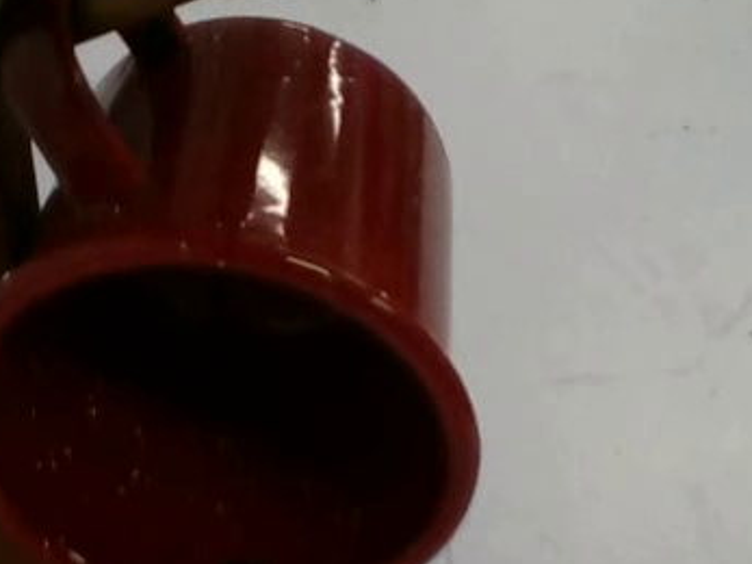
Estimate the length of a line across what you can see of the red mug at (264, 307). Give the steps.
Physical span ≈ 7.4 cm
Edges: (17, 268), (445, 336)
Apparent span = √((445 − 17)² + (336 − 268)²) = 433 px
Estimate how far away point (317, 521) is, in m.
0.281
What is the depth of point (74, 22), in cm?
22.2
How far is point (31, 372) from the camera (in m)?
0.279
